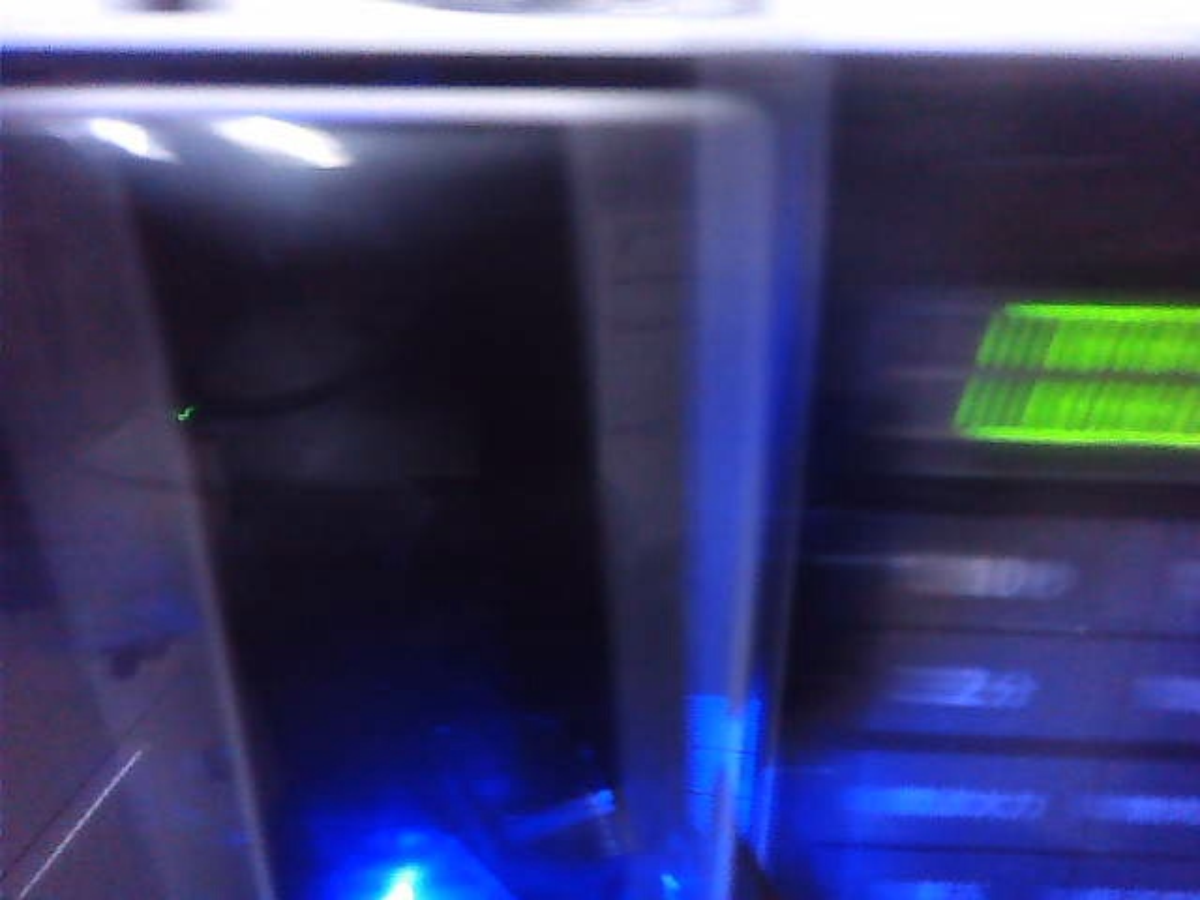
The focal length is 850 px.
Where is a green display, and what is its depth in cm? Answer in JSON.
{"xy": [1079, 375], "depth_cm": 8.4}
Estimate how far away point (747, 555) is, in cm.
9.1
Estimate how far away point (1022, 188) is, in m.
0.08
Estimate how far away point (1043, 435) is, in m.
0.09
